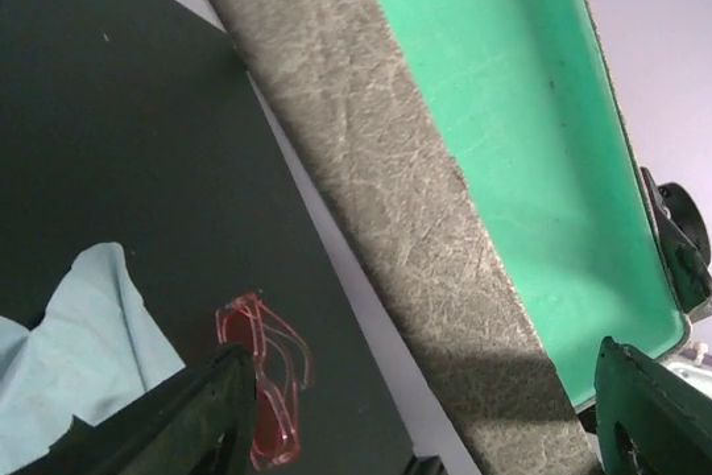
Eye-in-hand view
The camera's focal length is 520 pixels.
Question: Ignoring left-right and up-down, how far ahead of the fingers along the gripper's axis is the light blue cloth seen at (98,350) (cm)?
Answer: About 18.9 cm

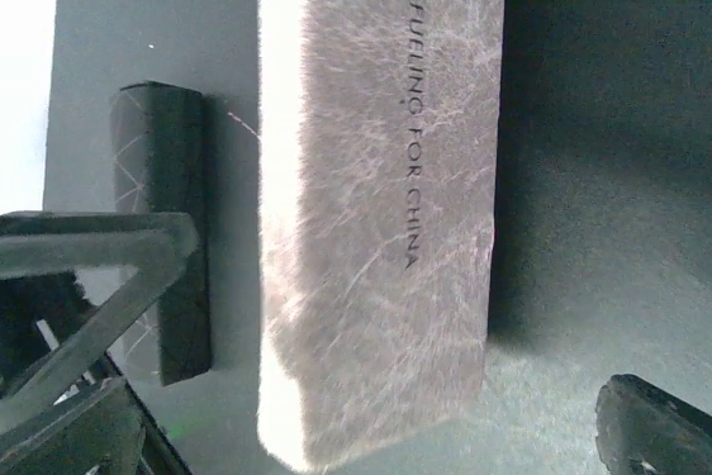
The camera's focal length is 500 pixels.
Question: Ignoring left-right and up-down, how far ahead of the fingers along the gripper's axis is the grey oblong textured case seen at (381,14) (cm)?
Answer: About 4.8 cm

